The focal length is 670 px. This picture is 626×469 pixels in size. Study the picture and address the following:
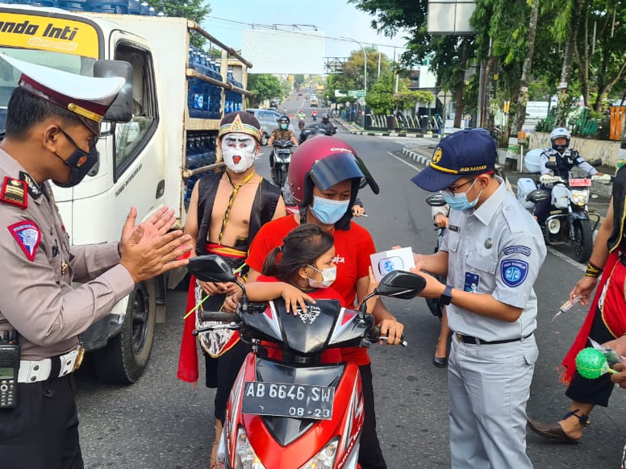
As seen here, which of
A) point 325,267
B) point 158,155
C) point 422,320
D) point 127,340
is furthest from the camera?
point 422,320

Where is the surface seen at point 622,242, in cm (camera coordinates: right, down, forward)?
(176, 5, 376)

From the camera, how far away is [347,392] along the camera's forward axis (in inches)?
91.0

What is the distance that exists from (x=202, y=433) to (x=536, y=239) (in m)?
2.44

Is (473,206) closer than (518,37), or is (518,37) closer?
(473,206)

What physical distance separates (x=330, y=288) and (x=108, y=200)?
2.10 meters

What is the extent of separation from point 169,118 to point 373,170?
15.9 metres

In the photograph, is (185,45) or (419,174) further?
(185,45)

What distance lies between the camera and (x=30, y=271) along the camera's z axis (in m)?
1.77

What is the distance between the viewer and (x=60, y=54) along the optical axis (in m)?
4.31

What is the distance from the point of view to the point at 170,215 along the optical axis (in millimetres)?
2062

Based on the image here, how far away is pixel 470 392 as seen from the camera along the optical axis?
8.80 ft

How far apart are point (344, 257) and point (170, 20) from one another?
3.84 meters

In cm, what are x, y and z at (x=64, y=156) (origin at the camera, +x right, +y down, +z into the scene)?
(-70, -22, 190)

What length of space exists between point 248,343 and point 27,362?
97 centimetres

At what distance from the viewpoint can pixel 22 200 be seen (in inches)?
70.8

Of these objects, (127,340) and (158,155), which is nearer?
(127,340)

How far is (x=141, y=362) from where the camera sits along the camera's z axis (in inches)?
191

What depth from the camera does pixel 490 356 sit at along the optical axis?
259 cm

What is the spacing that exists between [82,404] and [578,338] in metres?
3.15

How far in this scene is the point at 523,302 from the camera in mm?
2444

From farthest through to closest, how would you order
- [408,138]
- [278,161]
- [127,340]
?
[408,138] → [278,161] → [127,340]

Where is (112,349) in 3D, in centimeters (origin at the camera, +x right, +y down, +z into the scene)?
(-133, 77, 441)
